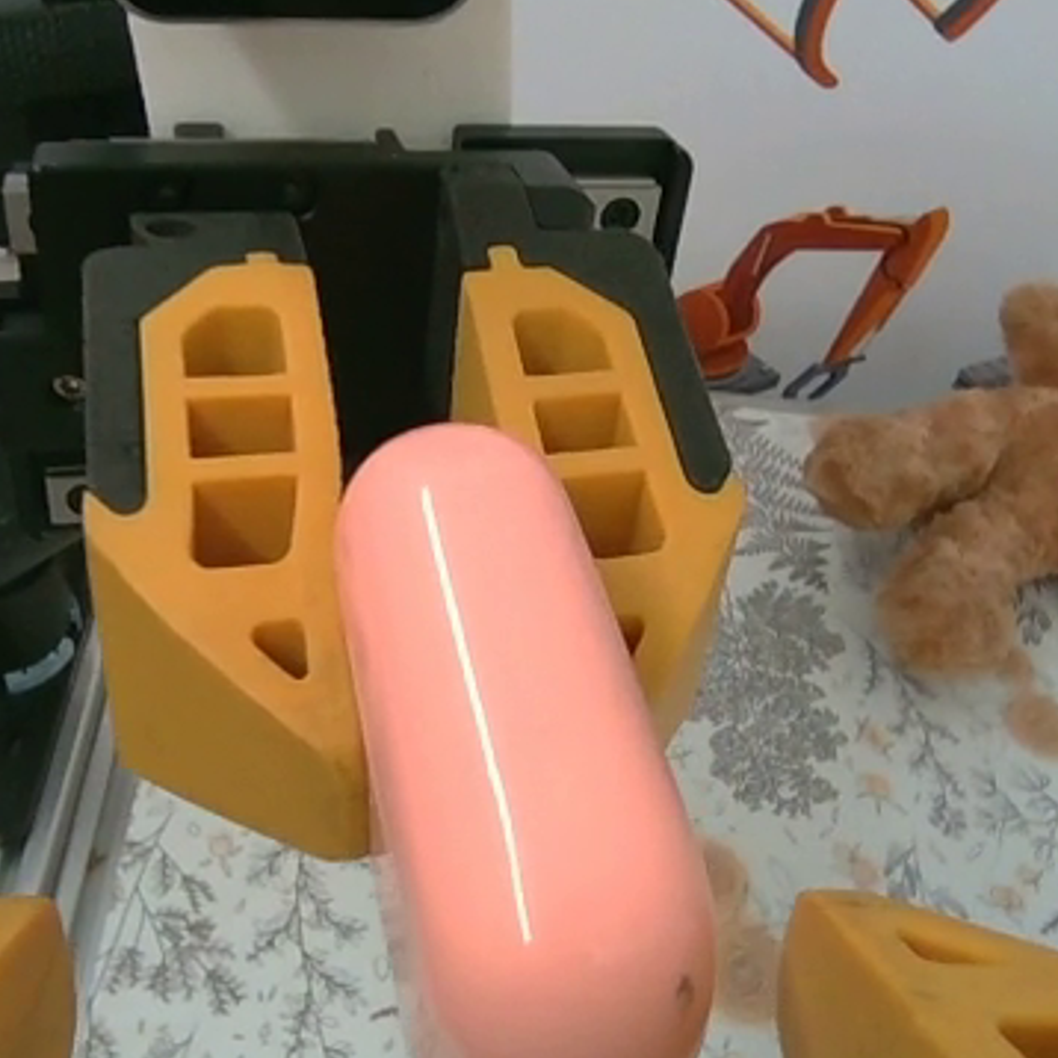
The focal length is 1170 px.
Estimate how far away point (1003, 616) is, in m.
0.536
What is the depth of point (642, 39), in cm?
64.6
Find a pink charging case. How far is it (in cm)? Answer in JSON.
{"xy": [545, 893], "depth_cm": 8.0}
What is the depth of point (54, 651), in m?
0.509
